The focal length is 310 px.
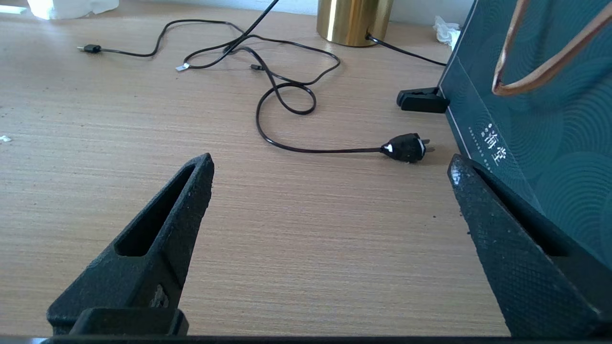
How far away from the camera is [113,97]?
0.373 meters

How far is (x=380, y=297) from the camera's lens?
0.233m

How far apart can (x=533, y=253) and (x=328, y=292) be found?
0.584ft

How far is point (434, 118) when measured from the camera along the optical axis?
38.3 centimetres

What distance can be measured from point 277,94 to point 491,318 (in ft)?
1.027

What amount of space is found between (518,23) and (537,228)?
0.654 feet

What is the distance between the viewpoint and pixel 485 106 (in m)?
0.307

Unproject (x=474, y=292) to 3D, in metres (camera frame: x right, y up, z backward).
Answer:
(0.131, -0.094, -0.240)

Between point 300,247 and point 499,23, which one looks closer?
point 300,247

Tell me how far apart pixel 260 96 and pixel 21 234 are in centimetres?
26.8

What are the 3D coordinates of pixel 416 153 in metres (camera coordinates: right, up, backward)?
(0.111, 0.020, -0.314)

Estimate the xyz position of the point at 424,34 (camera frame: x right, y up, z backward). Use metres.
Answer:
(0.205, 0.241, -0.533)

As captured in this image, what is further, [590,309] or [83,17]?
[83,17]

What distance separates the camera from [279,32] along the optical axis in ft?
1.669

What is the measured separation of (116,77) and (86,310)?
16.91 inches

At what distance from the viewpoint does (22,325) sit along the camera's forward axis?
20.7cm

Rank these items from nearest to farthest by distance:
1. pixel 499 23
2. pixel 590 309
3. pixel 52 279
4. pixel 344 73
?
pixel 590 309 → pixel 52 279 → pixel 499 23 → pixel 344 73

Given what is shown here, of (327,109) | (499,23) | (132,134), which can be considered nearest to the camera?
(499,23)

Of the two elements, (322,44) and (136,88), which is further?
(322,44)

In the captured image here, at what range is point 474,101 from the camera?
32.6 centimetres

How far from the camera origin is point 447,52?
0.496m

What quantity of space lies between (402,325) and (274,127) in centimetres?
23.5

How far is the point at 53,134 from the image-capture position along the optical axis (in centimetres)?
32.7
